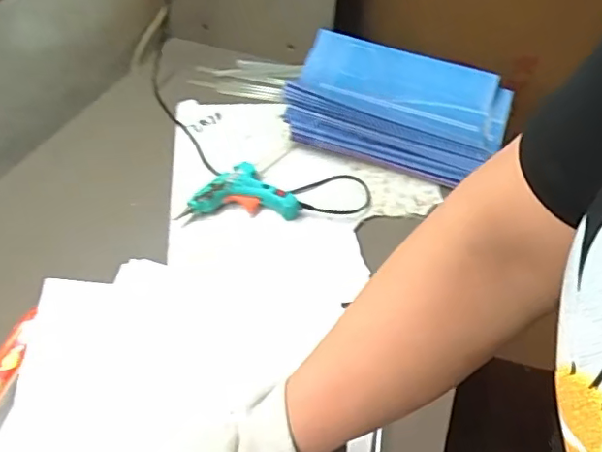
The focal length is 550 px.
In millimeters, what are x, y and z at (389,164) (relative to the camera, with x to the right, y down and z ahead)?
(122, -85, 756)

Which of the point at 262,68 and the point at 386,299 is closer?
the point at 386,299

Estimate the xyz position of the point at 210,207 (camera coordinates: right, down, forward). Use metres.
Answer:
(-0.110, -0.023, 0.668)

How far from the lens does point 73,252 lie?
0.93 meters

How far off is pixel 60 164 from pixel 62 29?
0.28m

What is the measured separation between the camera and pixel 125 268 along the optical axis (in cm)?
58.6

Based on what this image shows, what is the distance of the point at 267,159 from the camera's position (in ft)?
2.62

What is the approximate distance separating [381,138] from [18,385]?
0.52 meters

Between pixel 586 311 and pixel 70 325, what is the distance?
18.22 inches

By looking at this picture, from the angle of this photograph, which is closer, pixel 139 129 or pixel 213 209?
pixel 213 209

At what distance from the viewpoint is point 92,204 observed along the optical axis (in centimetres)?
89.1

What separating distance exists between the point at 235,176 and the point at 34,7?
47.4cm

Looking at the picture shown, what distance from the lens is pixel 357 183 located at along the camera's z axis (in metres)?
0.74

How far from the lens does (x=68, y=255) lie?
929 mm

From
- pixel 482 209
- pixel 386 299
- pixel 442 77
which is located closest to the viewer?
pixel 482 209

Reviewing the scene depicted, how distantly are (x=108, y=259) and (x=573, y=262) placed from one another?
87.2cm

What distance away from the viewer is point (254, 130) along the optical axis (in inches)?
31.58

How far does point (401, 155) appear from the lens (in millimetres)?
750

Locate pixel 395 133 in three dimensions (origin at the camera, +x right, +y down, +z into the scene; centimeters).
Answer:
(13.0, -12.8, 75.5)

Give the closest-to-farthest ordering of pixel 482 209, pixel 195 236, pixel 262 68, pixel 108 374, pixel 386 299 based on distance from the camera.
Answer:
pixel 482 209 → pixel 386 299 → pixel 108 374 → pixel 195 236 → pixel 262 68

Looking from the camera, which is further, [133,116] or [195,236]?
[133,116]

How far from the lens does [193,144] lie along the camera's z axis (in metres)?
0.80

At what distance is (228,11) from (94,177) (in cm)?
53.9
